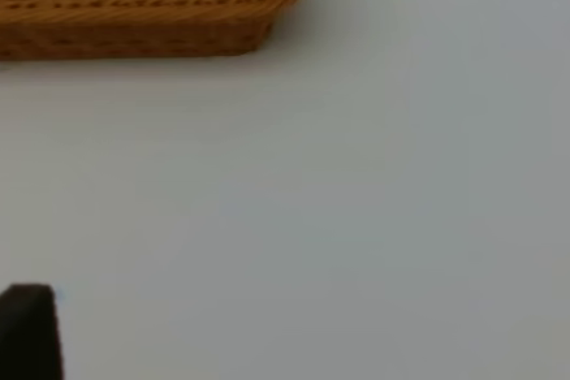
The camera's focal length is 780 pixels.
The gap from the gripper tips to the tan basket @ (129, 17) is around 0.39m.
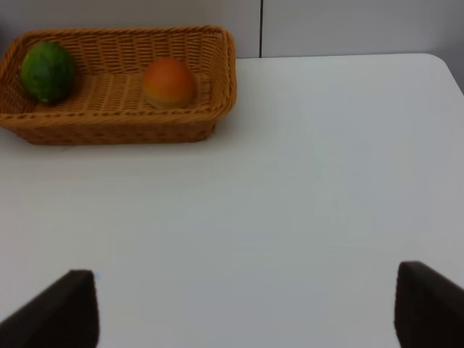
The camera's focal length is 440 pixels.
The gap from the gripper tips to the tan basket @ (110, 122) is around 0.40m.
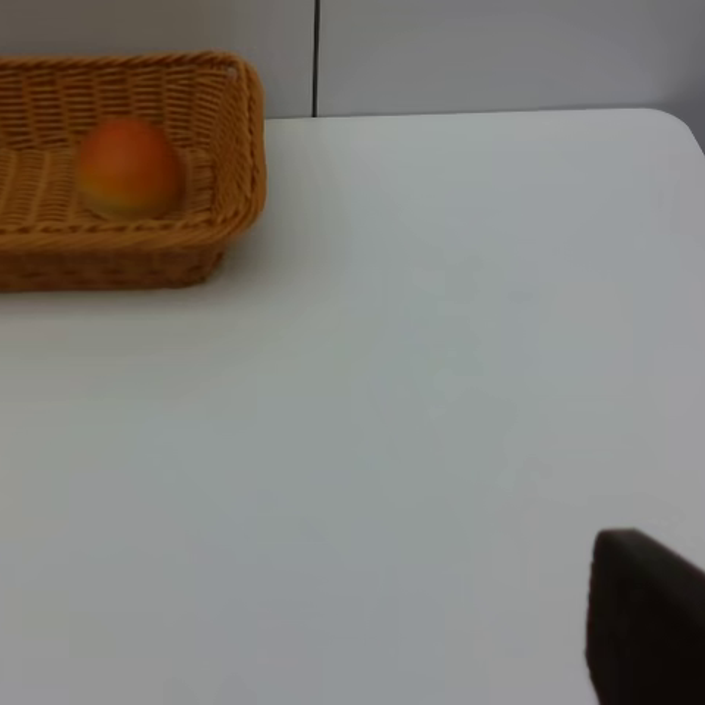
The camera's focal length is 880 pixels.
The gap from the gripper tips to the tan basket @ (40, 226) is around 0.40m.
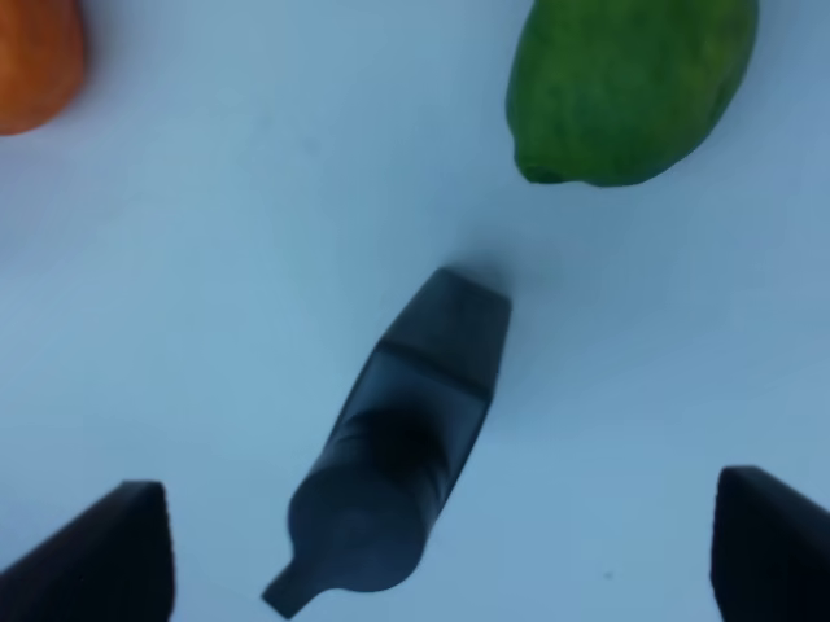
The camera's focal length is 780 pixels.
The gap from the gripper tips to the black bottle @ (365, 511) is around 0.07m.
